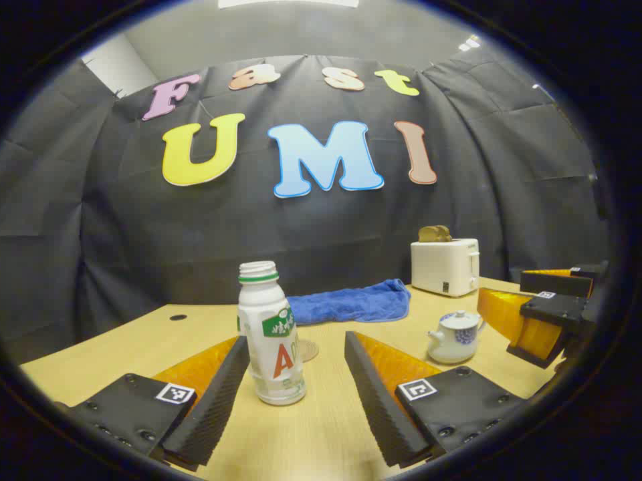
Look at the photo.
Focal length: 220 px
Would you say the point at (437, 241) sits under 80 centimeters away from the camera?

yes

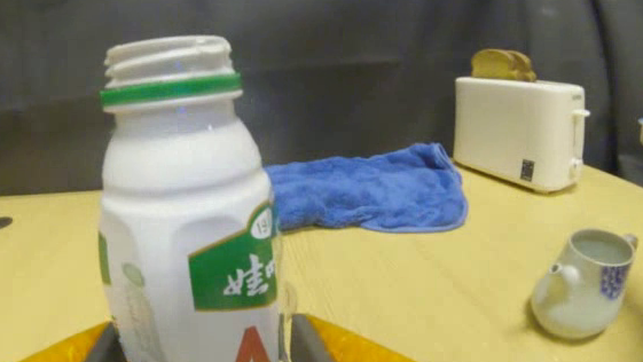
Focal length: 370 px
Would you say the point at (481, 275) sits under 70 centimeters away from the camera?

yes

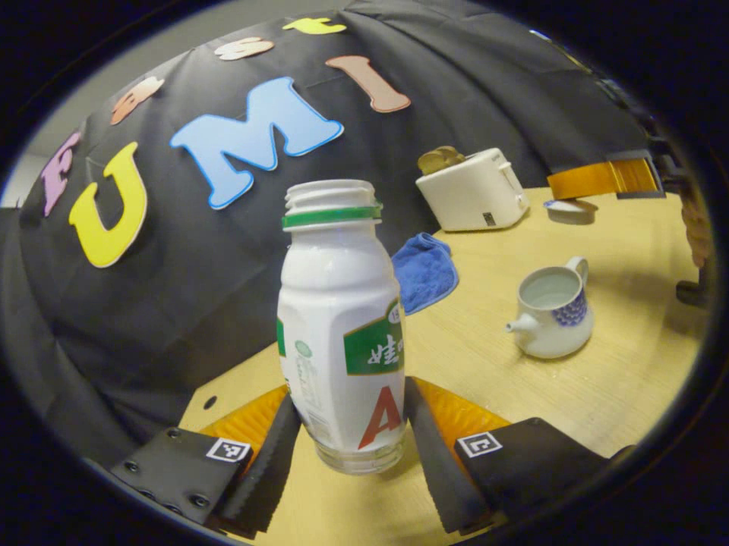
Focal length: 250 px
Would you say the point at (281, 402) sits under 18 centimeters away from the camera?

yes

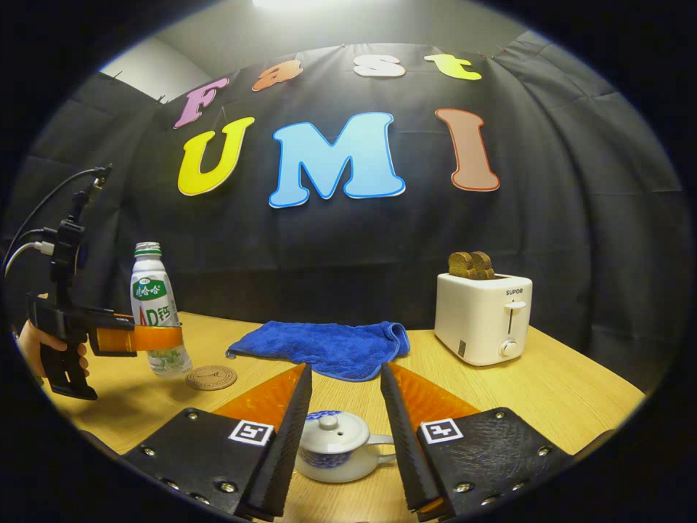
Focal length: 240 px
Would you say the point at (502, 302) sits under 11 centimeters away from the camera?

no

